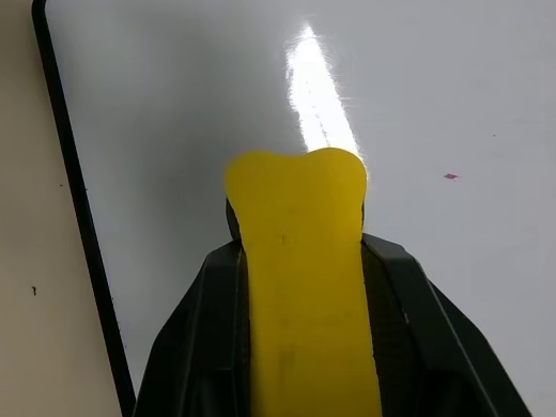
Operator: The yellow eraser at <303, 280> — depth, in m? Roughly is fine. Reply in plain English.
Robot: The depth of the yellow eraser at <303, 280> is 0.08 m.
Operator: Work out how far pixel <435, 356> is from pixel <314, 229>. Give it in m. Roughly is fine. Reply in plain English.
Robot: distance from pixel <435, 356> to pixel <314, 229> is roughly 0.03 m
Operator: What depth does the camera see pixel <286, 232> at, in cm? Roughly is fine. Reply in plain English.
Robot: The range from the camera to pixel <286, 232> is 9 cm.
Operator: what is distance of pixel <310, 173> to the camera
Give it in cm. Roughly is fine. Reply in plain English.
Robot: The estimated depth of pixel <310, 173> from the camera is 9 cm.
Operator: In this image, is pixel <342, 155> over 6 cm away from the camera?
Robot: yes
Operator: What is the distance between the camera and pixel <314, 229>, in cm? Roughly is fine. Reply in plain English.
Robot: Measured from the camera, pixel <314, 229> is 9 cm away.
